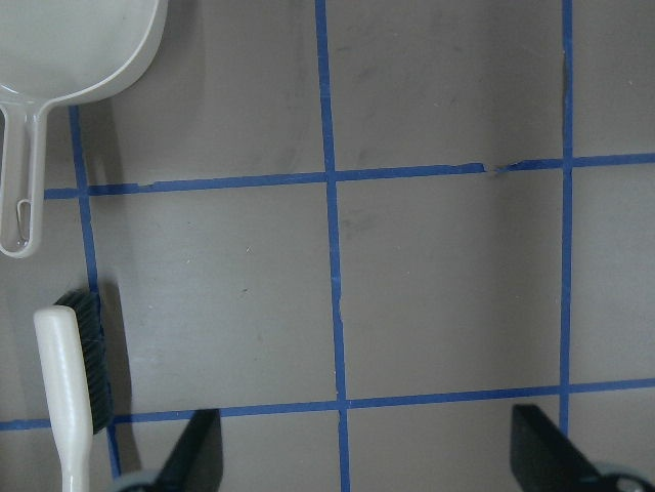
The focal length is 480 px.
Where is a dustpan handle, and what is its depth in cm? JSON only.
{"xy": [24, 154], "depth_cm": 38.6}
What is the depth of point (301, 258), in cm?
48.2
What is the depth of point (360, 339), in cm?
49.6
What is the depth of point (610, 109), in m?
0.469
